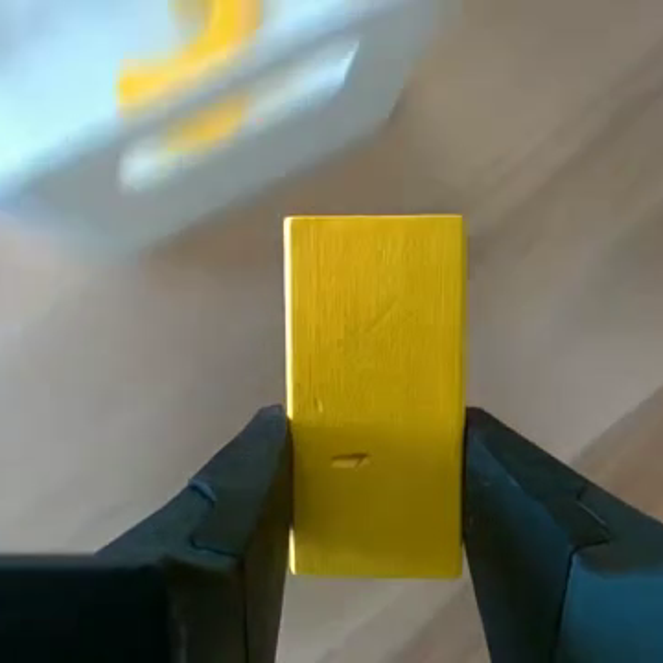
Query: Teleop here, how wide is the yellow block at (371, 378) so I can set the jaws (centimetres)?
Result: Roughly 2.8 cm
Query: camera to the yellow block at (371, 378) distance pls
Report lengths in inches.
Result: Roughly 3.7 in
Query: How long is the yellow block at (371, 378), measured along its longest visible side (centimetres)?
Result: Roughly 5.8 cm
